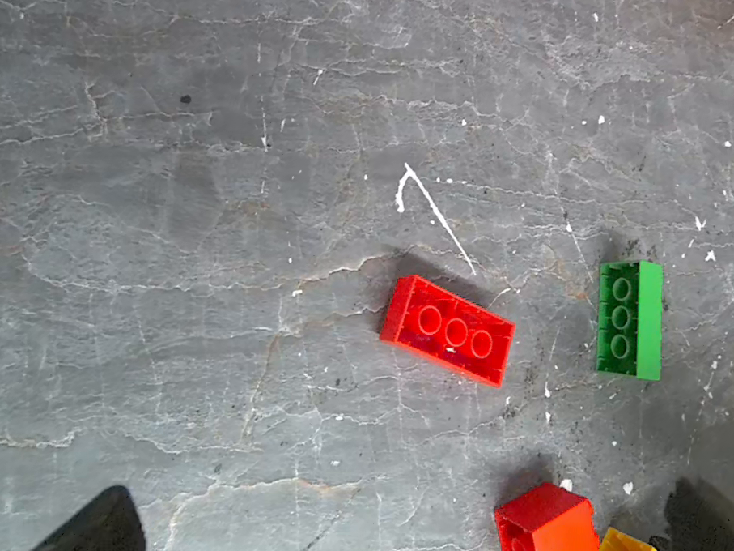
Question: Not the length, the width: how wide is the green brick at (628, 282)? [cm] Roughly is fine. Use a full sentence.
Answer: For the green brick at (628, 282), the width is 4 cm.

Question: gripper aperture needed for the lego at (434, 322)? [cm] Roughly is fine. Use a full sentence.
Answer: A grasp on the lego at (434, 322) requires a jaw opening of about 3 cm.

